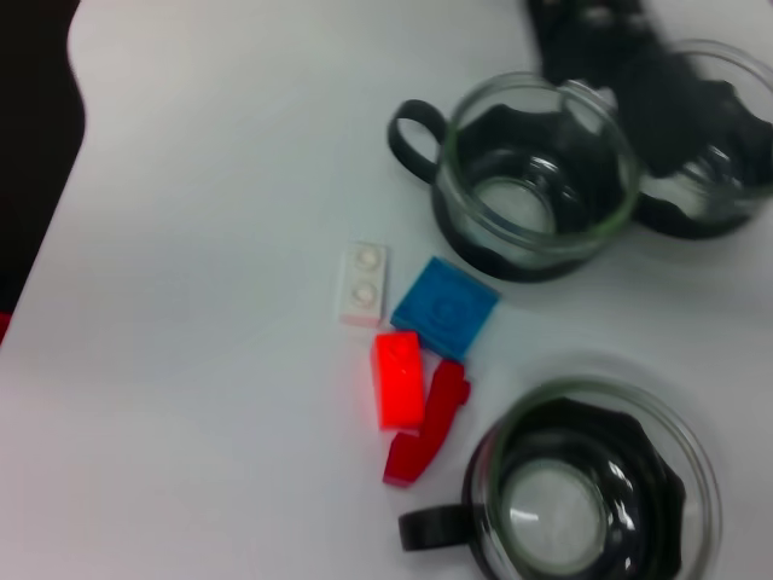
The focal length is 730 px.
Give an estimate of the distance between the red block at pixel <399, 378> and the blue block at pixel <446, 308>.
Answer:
1.4 inches
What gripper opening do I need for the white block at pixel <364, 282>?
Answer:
0.6 inches
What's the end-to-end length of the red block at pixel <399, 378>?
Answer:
1.4 inches
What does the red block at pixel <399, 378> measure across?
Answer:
0.7 inches
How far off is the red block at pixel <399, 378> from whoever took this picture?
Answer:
10.4 inches
